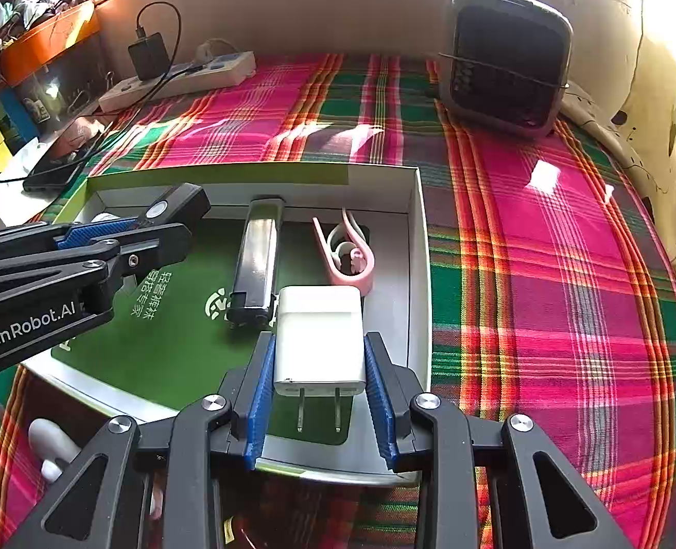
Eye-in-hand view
Query: is the surface at x=485, y=132 nearer to camera compared to the surface at x=127, y=271
True or false?
Result: False.
Query: What's the camera depth reading for the surface at x=142, y=60? Use cm.
Result: 30.9 centimetres.
Query: Tell me how far it is between the surface at x=391, y=90 and the surface at x=127, y=271. Use cm.
Result: 31.1 centimetres.
